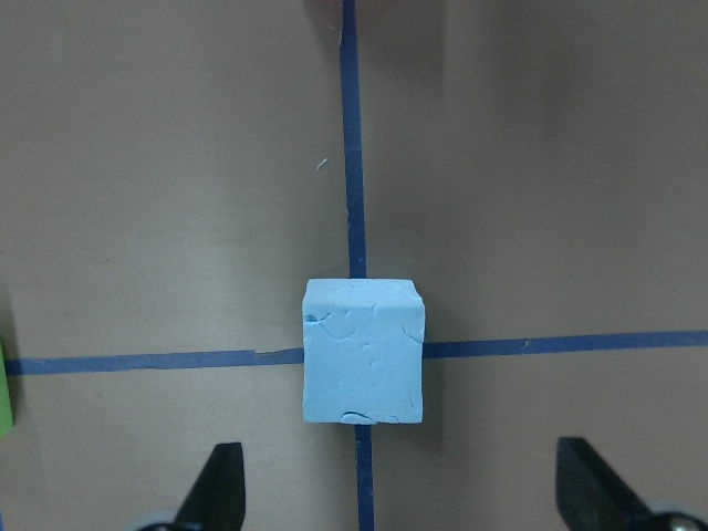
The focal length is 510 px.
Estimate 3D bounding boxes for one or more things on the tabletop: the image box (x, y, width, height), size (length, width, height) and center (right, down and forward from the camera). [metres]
light blue foam block: [302, 279, 123, 145]; [0.063, 0.058, 0.061]; [0.005, 0.041, 0.278] m

